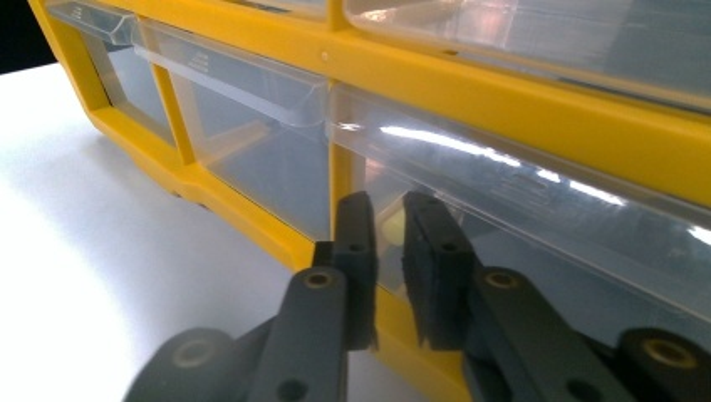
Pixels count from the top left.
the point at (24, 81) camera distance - 374 mm
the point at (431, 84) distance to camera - 80 mm
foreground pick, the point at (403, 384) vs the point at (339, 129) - the point at (339, 129)
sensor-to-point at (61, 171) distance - 250 mm
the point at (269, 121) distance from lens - 150 mm
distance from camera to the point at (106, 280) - 178 mm
